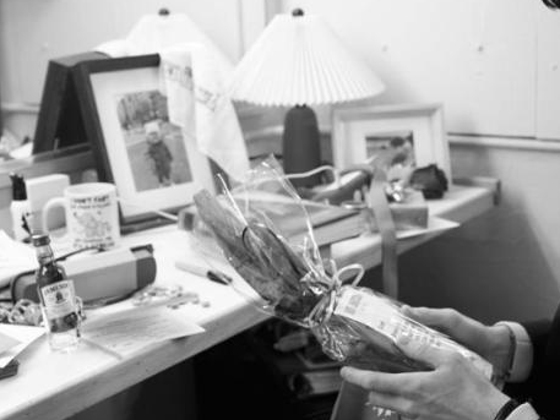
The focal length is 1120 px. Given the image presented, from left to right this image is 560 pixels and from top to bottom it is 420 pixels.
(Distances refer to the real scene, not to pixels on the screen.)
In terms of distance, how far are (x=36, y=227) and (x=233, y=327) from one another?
0.51 metres

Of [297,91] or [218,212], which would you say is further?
[297,91]

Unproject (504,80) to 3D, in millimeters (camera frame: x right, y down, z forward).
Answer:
(499, -288, 2492)

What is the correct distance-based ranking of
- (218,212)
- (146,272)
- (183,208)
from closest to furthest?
(218,212) → (146,272) → (183,208)

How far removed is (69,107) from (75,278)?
66 centimetres

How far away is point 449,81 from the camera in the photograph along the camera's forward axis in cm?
256

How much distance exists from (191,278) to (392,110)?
84 centimetres

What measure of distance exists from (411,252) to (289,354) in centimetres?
70

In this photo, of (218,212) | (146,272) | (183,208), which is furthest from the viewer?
(183,208)

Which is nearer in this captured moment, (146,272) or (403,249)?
(146,272)

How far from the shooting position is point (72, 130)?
2.23m

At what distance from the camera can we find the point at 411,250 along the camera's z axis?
8.72 feet

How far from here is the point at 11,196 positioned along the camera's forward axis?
216cm

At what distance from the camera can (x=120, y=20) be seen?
8.36ft

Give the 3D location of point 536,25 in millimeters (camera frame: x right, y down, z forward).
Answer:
(552, -398, 2419)

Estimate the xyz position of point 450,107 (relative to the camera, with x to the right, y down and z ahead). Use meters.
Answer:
(0.39, -0.24, 2.57)

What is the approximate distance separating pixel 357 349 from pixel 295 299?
101 millimetres

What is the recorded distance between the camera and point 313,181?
7.79 feet

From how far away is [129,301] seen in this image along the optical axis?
1.67 meters

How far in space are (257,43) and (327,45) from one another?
15 cm

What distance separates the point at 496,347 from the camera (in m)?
1.47

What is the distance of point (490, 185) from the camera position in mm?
2508
